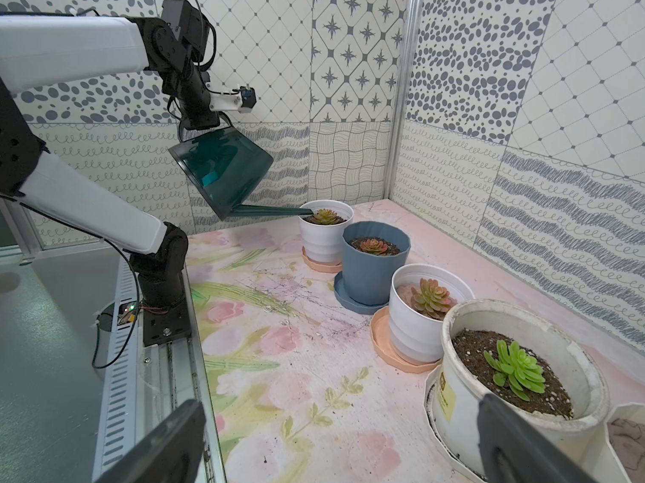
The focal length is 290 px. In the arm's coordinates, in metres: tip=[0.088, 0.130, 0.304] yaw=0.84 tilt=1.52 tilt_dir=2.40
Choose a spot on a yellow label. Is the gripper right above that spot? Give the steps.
Yellow label: at (444, 390)
Spot straight below the gripper: below the image
Error right in the image ≈ 0.153 m
Error up in the image ≈ 0.173 m
Image right, in the arm's axes = (cos(yaw), sin(yaw)) = (cos(0.84), sin(0.84)) = (0.667, 0.745)
Image up, in the arm's axes = (-sin(yaw), cos(yaw)) = (-0.745, 0.667)
Move = error right × image right + error up × image up = 0.153 × (0.667, 0.745) + 0.173 × (-0.745, 0.667) = (-0.027, 0.229) m
New position = tip + move = (0.088, 0.130) + (-0.027, 0.229) = (0.061, 0.359) m
Length of the move = √((-0.027)² + 0.229²) = 0.231 m
Lined up (within 0.02 m)? 0.231 ≥ 0.02, so no
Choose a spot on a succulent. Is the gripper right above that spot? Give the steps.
Succulent: at (518, 369)
Spot straight below the gripper: below the image
Error right in the image ≈ 0.221 m
Error up in the image ≈ 0.164 m
Image right, in the arm's axes = (cos(yaw), sin(yaw)) = (cos(0.84), sin(0.84)) = (0.667, 0.745)
Image up, in the arm's axes = (-sin(yaw), cos(yaw)) = (-0.745, 0.667)
Move = error right × image right + error up × image up = 0.221 × (0.667, 0.745) + 0.164 × (-0.745, 0.667) = (0.025, 0.274) m
New position = tip + move = (0.088, 0.130) + (0.025, 0.274) = (0.113, 0.404) m
Length of the move = √(0.025² + 0.274²) = 0.275 m
Lined up (within 0.02 m)? 0.275 ≥ 0.02, so no
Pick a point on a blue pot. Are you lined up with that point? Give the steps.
Blue pot: at (367, 271)
Spot straight below the gripper: below the image
Error right in the image ≈ 0.072 m
Error up in the image ≈ 0.383 m
Image right, in the arm's axes = (cos(yaw), sin(yaw)) = (cos(0.84), sin(0.84)) = (0.667, 0.745)
Image up, in the arm's axes = (-sin(yaw), cos(yaw)) = (-0.745, 0.667)
Move = error right × image right + error up × image up = 0.072 × (0.667, 0.745) + 0.383 × (-0.745, 0.667) = (-0.237, 0.309) m
New position = tip + move = (0.088, 0.130) + (-0.237, 0.309) = (-0.149, 0.439) m
Length of the move = √((-0.237)² + 0.309²) = 0.389 m
Lined up (within 0.02 m)? 0.389 ≥ 0.02, so no
